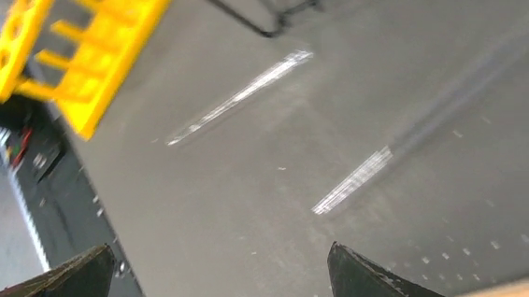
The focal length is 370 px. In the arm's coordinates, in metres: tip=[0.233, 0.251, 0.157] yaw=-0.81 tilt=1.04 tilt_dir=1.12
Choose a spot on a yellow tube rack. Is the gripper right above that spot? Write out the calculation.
Yellow tube rack: at (129, 10)
Where the gripper would land: (323, 242)
Error right in the image ≈ -0.188 m
Error up in the image ≈ 0.229 m
Image right, in the arm's axes = (cos(yaw), sin(yaw)) = (cos(-0.81), sin(-0.81)) = (0.689, -0.724)
Image up, in the arm's axes = (-sin(yaw), cos(yaw)) = (0.724, 0.689)
Move = error right * image right + error up * image up = -0.188 * (0.689, -0.724) + 0.229 * (0.724, 0.689) = (0.036, 0.294) m
Goal = tip + move = (0.233, 0.251) + (0.036, 0.294) = (0.269, 0.545) m
Distance to move = sqrt(0.036^2 + 0.294^2) = 0.296 m
Lined up (within 0.02 m)? 0.296 >= 0.02, so no
